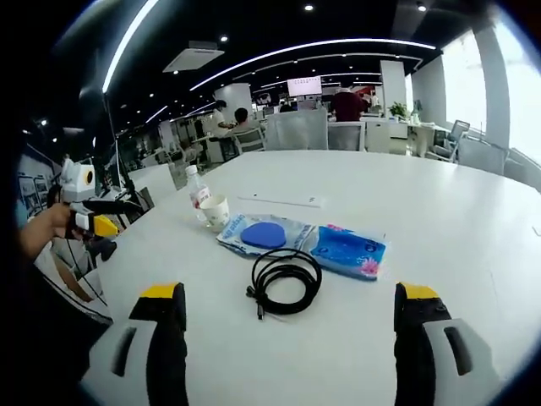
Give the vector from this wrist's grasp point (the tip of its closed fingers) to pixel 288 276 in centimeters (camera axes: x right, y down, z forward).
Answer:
(-0.6, 7.5, 18.7)

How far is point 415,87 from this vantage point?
2961mm

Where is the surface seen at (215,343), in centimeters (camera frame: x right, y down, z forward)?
(-11.0, 21.8, 20.5)

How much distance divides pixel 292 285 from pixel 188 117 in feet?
20.299

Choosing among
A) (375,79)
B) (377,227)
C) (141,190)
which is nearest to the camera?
(377,227)

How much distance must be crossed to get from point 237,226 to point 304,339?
32.5 centimetres

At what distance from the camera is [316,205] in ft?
1.692

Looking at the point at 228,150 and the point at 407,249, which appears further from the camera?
the point at 228,150

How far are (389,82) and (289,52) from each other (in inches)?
108.46

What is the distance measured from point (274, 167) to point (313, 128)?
1.548 feet

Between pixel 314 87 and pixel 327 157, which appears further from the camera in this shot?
pixel 314 87

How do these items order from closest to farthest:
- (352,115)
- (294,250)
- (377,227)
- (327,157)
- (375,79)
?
(294,250)
(377,227)
(327,157)
(352,115)
(375,79)

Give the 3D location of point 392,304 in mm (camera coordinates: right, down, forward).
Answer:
(175, 162, 222)

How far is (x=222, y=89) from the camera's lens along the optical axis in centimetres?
429.1

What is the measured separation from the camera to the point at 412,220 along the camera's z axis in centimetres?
38.6

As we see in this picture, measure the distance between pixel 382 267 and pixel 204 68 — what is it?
518.7 centimetres

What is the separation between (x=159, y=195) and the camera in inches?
72.87

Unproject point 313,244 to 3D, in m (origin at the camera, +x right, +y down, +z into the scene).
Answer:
(0.055, 0.076, 0.351)

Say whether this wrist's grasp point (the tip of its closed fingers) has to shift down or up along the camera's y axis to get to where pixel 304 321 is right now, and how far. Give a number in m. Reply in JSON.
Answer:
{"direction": "down", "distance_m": 0.122}

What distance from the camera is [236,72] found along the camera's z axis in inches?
158.87

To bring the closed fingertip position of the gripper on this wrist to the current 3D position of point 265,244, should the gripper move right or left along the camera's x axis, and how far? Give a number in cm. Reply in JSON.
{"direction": "left", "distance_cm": 5.7}

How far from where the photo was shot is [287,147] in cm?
123.7

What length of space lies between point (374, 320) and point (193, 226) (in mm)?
529

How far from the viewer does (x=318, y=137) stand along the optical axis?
111.4cm

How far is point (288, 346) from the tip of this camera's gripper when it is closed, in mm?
164

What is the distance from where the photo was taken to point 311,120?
1100mm

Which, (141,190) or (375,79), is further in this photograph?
(375,79)
